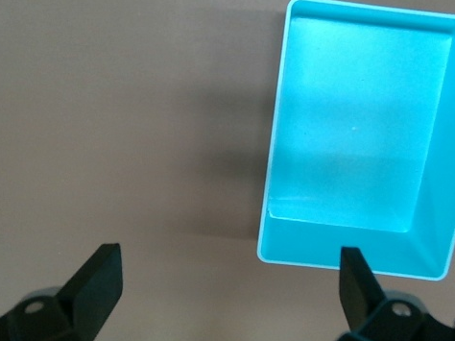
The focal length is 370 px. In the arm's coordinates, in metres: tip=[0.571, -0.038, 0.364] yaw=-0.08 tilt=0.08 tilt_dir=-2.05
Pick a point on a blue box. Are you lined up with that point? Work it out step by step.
Blue box: pixel (383, 100)
Where the gripper would land: (256, 114)
Gap right in the picture ≈ 0.175 m
Gap up in the picture ≈ 0.019 m
Picture right, in the arm's axes = (cos(yaw), sin(yaw)) = (cos(-0.08), sin(-0.08)) = (0.997, -0.080)
Picture up, in the arm's axes = (-sin(yaw), cos(yaw)) = (0.080, 0.997)
Move = gap right × picture right + gap up × picture up = 0.175 × (0.997, -0.080) + 0.019 × (0.080, 0.997) = (0.176, 0.005) m
Target = tip + move = (0.571, -0.038) + (0.176, 0.005) = (0.747, -0.033) m
Length of the move = √(0.176² + 0.005²) = 0.176 m
Lined up (within 0.02 m)? 0.176 ≥ 0.02, so no
